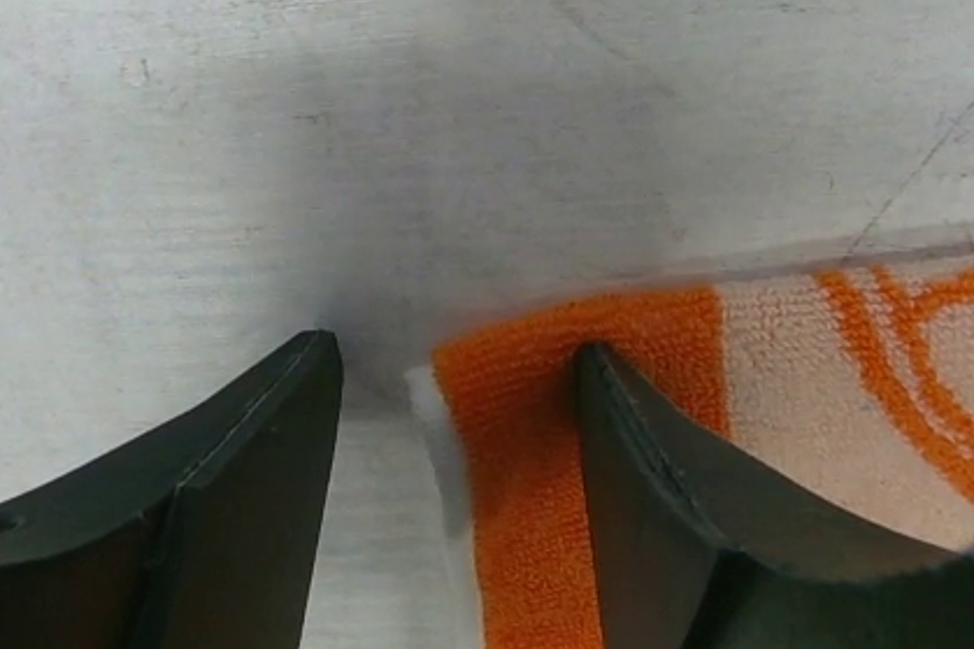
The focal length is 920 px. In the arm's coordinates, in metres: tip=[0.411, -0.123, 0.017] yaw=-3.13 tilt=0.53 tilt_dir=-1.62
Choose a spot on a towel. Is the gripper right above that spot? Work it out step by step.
Towel: pixel (968, 396)
Going straight down, the gripper lands at: (455, 354)
Offset right in the image ~ 0.088 m
Offset up in the image ~ -0.010 m
Image right, in the arm's axes = (cos(yaw), sin(yaw)) = (cos(-3.13), sin(-3.13)) = (-1.000, -0.012)
Image up, in the arm's axes = (-sin(yaw), cos(yaw)) = (0.012, -1.000)
Move = offset right * image right + offset up * image up = 0.088 * (-1.000, -0.012) + (-0.010) * (0.012, -1.000) = (-0.088, 0.009) m
New position = tip + move = (0.411, -0.123) + (-0.088, 0.009) = (0.323, -0.114) m
Length of the move = sqrt((-0.088)**2 + 0.009**2) = 0.088 m
Lined up (within 0.02 m)? 0.088 >= 0.02, so no
